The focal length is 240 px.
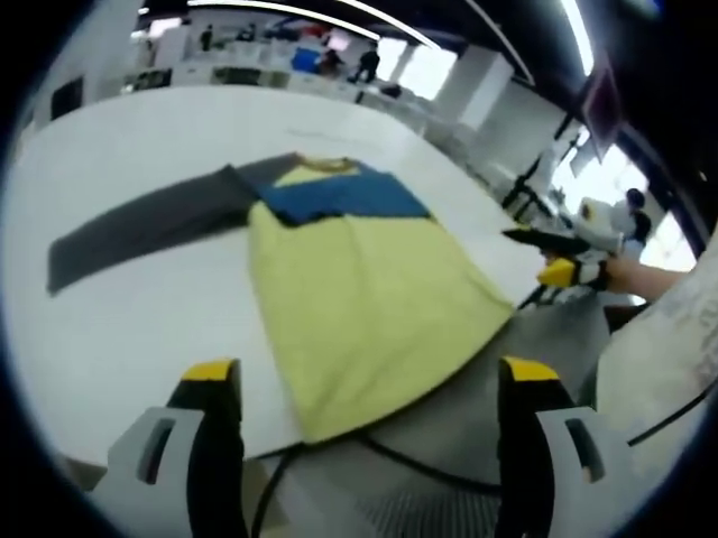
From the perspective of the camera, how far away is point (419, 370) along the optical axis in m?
0.22

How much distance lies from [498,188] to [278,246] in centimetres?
240.7

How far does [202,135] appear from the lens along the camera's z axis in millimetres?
354

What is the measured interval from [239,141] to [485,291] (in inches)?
21.29

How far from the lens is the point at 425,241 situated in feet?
1.27

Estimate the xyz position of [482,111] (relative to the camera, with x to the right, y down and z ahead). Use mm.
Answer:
(2185, -2878, 3494)

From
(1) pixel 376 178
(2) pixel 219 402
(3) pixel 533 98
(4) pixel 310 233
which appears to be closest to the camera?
(2) pixel 219 402

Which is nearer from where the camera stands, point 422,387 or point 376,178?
point 422,387

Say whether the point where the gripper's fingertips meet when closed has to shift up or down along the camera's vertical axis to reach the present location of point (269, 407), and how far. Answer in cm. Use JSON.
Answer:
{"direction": "down", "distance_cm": 6.1}

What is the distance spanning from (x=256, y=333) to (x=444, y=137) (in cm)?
380.2

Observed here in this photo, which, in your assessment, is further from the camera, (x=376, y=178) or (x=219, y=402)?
(x=376, y=178)

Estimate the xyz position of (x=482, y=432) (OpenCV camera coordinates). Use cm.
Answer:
(12.9, 19.2, 19.5)

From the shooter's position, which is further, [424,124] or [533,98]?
[533,98]

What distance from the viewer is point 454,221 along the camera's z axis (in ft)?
1.66

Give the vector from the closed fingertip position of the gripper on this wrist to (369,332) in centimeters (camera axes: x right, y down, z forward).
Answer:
(0.4, 1.9, 10.7)

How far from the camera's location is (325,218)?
323mm

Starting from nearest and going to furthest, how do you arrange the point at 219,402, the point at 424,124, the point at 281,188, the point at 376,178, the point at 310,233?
1. the point at 219,402
2. the point at 310,233
3. the point at 281,188
4. the point at 376,178
5. the point at 424,124

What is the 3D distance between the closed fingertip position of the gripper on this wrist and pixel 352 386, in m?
0.08

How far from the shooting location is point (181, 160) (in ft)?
0.92

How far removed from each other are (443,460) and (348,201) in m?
0.37

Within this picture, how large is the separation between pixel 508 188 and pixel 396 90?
194.2 centimetres

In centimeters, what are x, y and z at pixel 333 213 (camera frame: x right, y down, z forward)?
(-4.9, -6.9, 33.0)

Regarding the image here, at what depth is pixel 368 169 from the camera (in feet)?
1.60

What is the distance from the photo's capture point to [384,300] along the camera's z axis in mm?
267

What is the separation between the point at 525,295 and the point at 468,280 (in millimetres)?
189

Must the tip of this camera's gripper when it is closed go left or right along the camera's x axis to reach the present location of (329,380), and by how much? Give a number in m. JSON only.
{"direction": "left", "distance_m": 0.030}

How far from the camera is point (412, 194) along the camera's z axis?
47.7 centimetres
